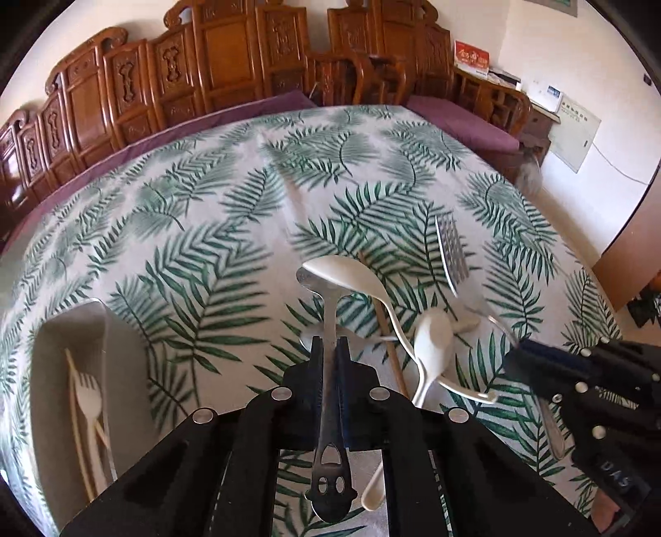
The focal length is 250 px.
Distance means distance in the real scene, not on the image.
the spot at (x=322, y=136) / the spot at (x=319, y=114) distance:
123 millimetres
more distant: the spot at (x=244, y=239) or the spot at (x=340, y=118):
The spot at (x=340, y=118)
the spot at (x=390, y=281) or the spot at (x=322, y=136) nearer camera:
The spot at (x=390, y=281)
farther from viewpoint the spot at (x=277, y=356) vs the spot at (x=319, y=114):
The spot at (x=319, y=114)
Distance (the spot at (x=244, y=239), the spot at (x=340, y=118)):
350 millimetres
